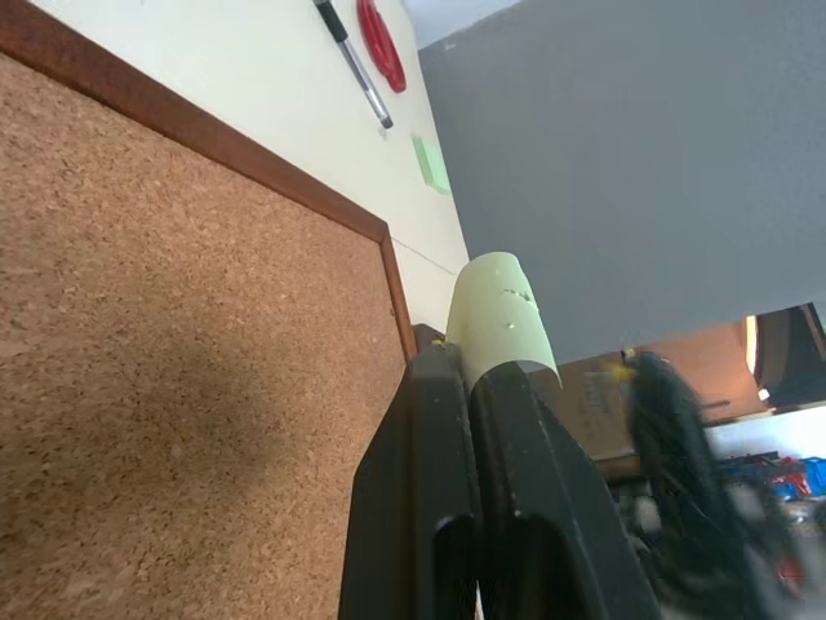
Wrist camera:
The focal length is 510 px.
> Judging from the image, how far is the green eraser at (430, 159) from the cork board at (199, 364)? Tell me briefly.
~46.5 cm
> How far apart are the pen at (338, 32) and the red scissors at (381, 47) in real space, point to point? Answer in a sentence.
I'd say 12.3 cm.
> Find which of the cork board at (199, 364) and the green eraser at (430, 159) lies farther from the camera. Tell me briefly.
The green eraser, I'd say.
